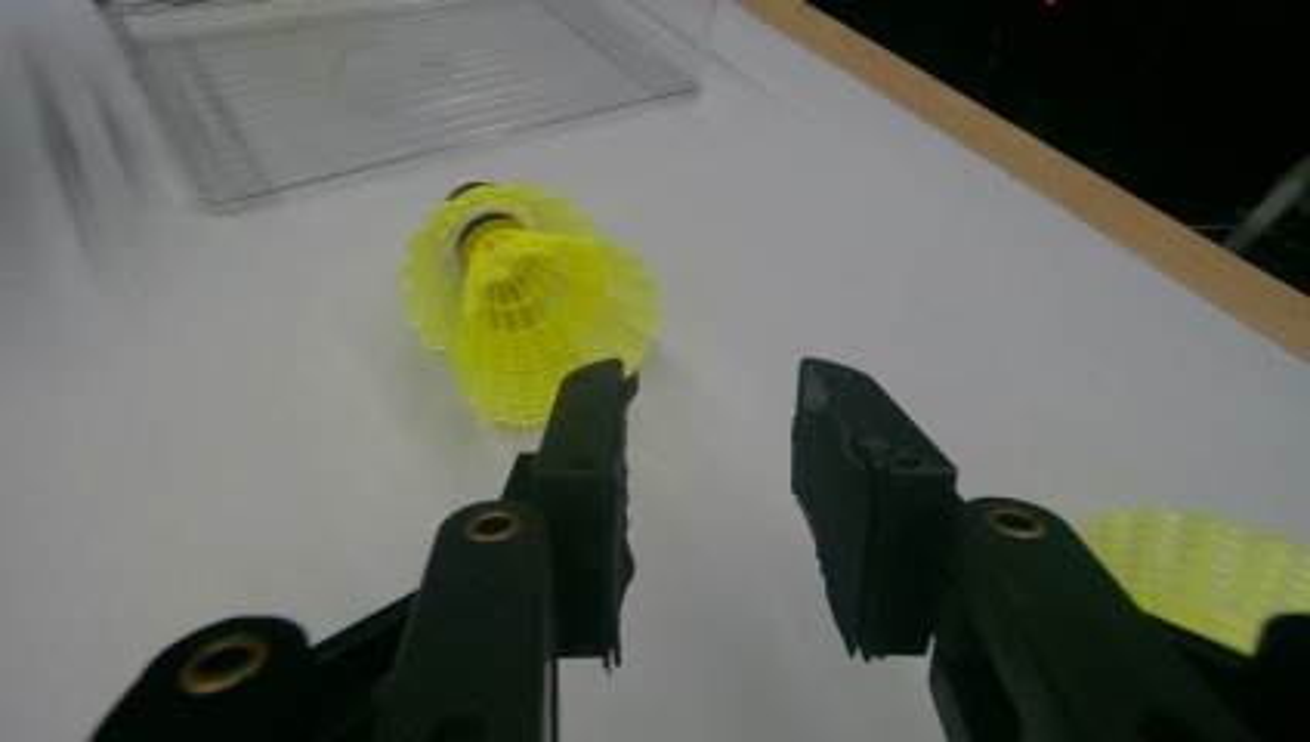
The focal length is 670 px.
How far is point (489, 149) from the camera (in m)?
0.31
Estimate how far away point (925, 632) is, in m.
0.08
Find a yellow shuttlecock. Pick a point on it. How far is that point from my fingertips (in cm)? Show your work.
Where the fingertips would meet: pixel (706, 410), depth ≈ 11.2 cm
Yellow shuttlecock: pixel (529, 298), depth ≈ 23.6 cm
Forward = object depth - fingertip depth = 23.6 - 11.2 = 12.4 cm
Right of the fingertips ≈ -5.2 cm
Down from the fingertips ≈ -3.2 cm
Straight-line distance = √(forward² + right² + down²) = √(12.4² + (-5.2)² + (-3.2)²) = 13.8 cm
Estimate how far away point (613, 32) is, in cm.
40.9
